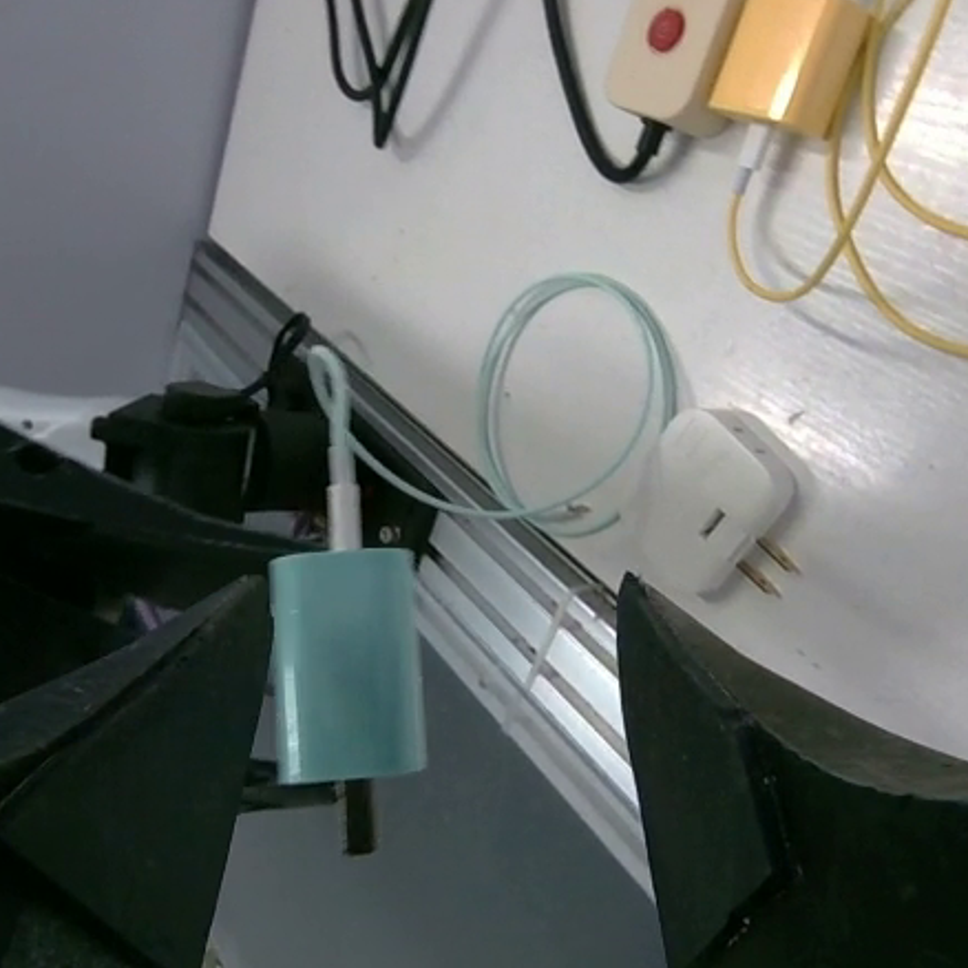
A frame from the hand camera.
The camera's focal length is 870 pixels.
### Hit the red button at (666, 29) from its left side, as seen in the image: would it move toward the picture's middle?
No

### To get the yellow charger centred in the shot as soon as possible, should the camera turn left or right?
Right

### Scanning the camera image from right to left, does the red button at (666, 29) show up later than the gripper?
No

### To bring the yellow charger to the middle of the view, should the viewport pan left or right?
Right

